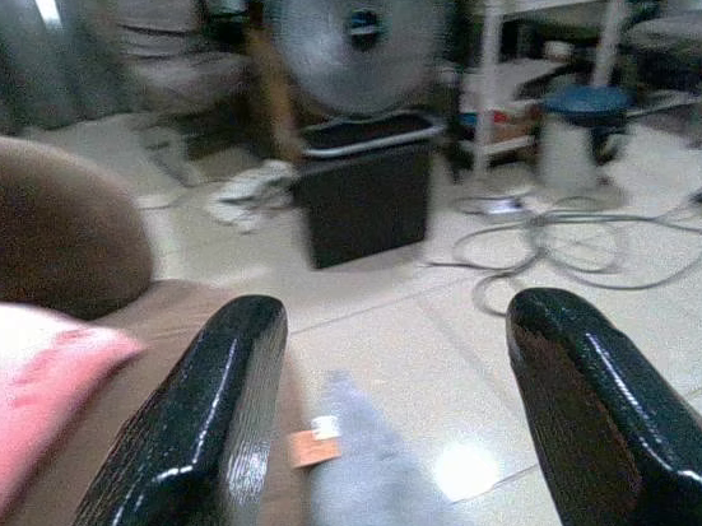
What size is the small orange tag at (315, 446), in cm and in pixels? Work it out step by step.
True size ≈ 5.6 cm
Edges: (290, 451), (337, 443)
Size in pixels = sqrt((337 - 290)^2 + (451 - 443)^2) = 48 px
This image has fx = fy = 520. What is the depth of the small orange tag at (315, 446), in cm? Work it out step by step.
Depth = focal length * true size / size in pixels = 520 * 5.6 / 48 = 60.7 cm
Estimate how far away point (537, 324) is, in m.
0.089
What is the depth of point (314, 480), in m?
0.598
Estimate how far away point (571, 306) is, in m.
0.090
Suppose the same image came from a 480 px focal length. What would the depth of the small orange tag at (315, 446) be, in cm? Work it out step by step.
Depth = focal length * true size / size in pixels = 480 * 5.6 / 48 = 56.0 cm
